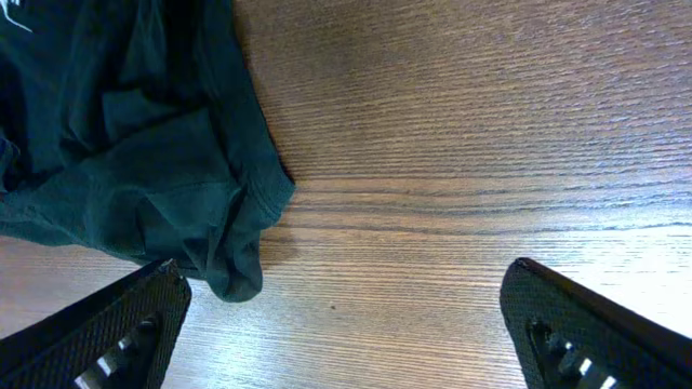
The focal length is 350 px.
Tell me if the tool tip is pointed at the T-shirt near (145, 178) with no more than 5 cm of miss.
nope
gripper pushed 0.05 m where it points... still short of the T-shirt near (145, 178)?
yep
